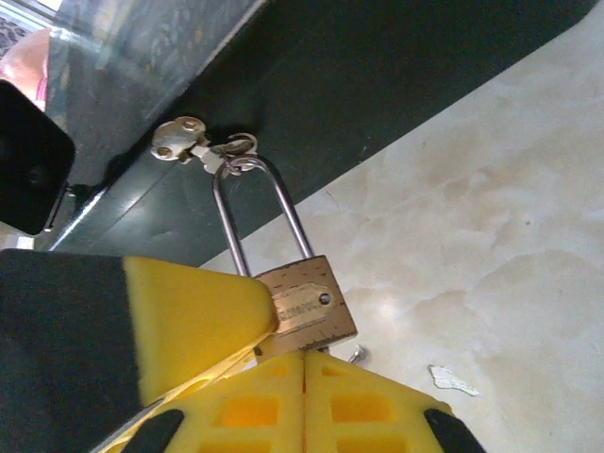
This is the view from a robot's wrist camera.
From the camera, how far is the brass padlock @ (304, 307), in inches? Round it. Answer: 4 in
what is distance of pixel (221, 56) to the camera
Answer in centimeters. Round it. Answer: 10 cm
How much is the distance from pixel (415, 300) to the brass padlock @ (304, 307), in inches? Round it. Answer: 2 in
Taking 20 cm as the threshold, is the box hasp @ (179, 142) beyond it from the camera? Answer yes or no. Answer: no
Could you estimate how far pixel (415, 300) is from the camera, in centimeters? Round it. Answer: 14 cm
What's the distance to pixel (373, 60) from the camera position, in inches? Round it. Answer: 4 in
